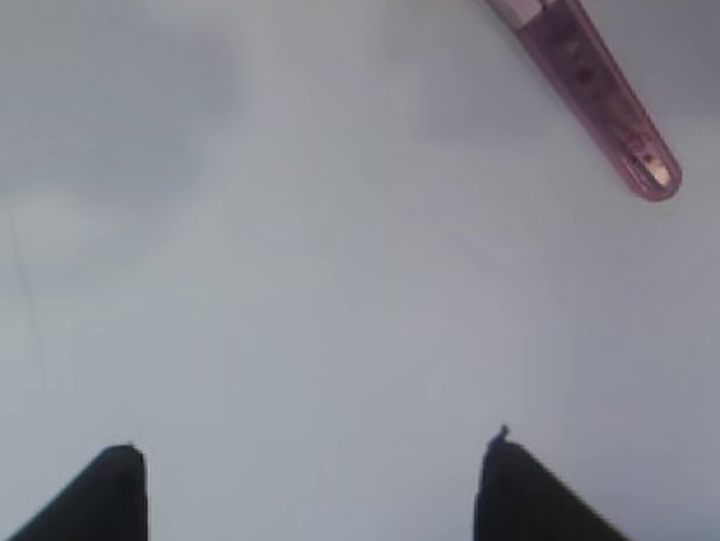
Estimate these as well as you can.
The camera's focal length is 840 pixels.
Measured from the camera, the spot at (107, 498) is 9.7 centimeters away.
The extra depth of the spot at (703, 529) over the spot at (40, 495) is 4.1 centimeters.
Going straight from the spot at (464, 145) to the spot at (653, 174) covers 5.7 centimeters.
The distance between the camera and the spot at (222, 418) comes out to 25.5 centimeters.
